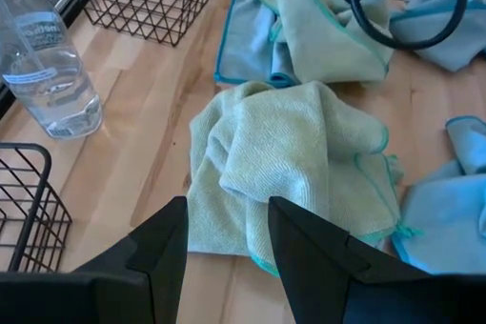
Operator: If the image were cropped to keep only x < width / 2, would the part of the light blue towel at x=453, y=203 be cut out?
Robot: Yes.
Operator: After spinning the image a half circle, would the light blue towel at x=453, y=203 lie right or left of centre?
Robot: Left.
